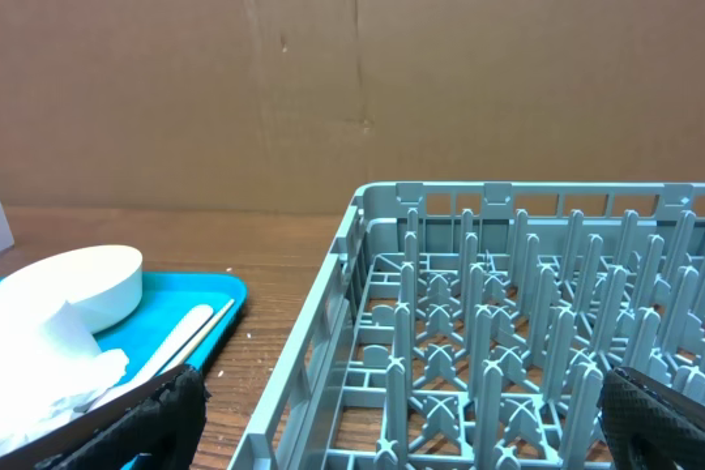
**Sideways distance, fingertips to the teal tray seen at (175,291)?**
left by 24.5 centimeters

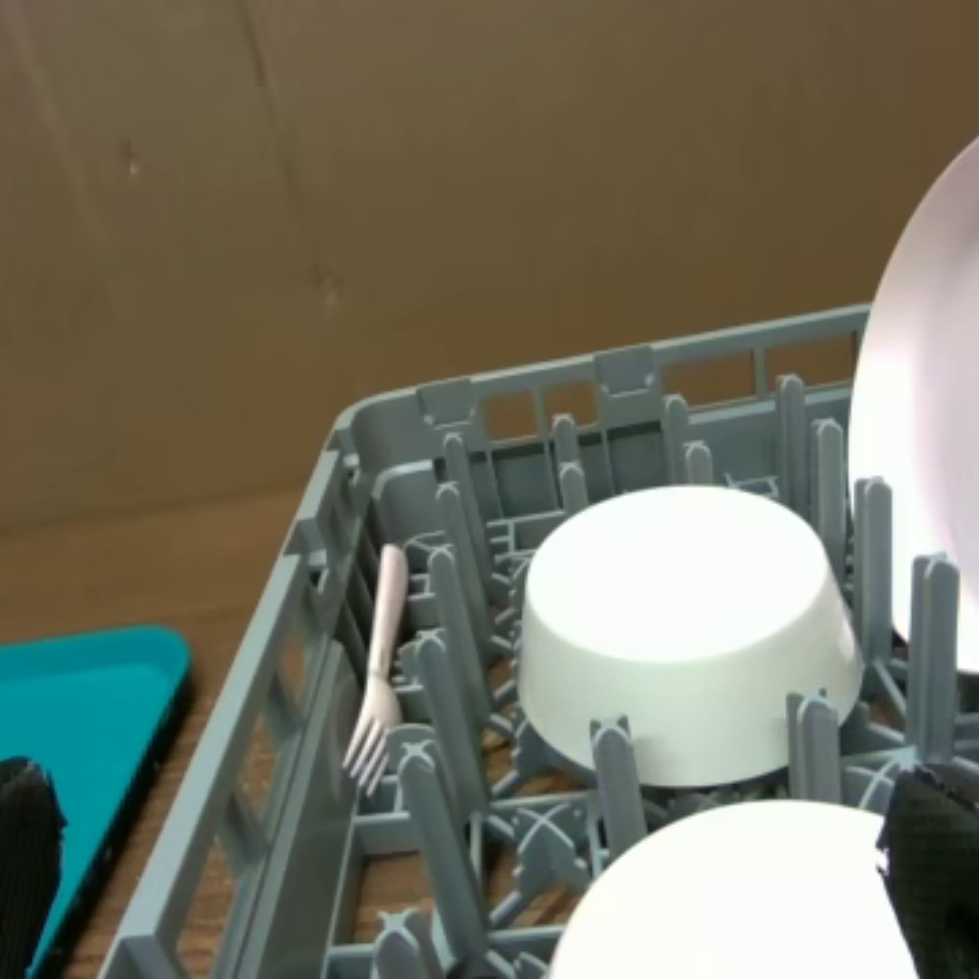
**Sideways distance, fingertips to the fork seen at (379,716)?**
left by 3.8 centimeters

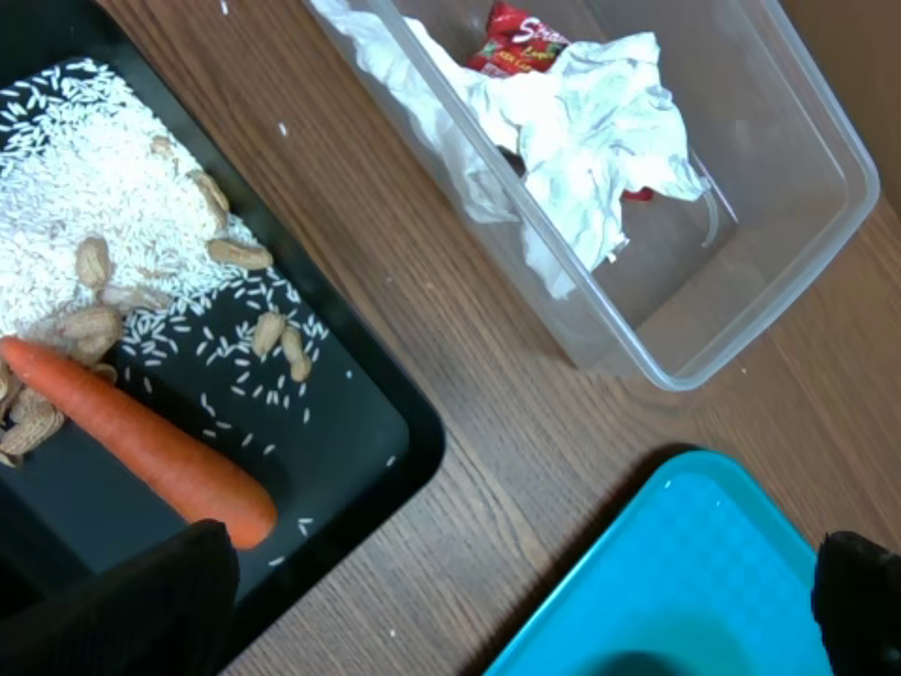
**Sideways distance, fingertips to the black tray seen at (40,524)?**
left by 21.4 centimeters

